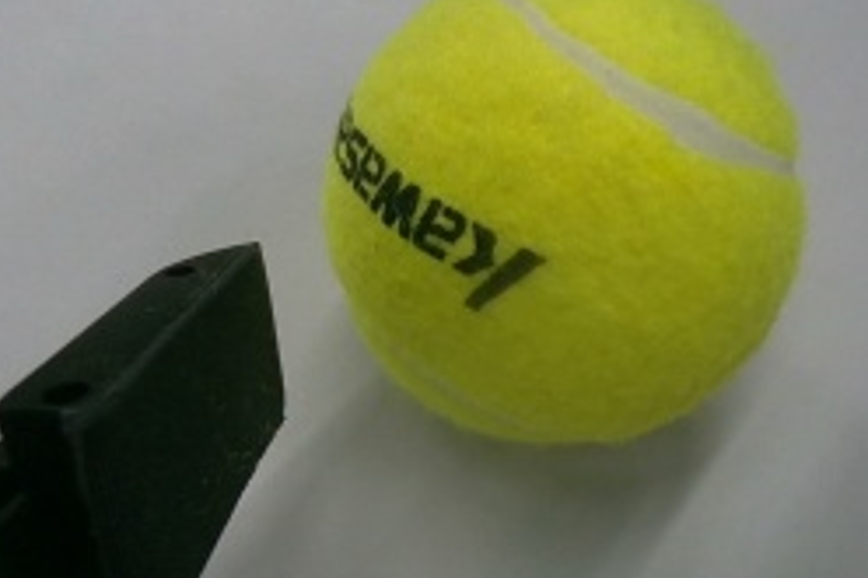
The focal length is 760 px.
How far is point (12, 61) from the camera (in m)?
0.146
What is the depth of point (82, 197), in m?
0.134
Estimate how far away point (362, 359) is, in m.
0.129
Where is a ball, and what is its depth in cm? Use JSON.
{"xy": [565, 194], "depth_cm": 7.9}
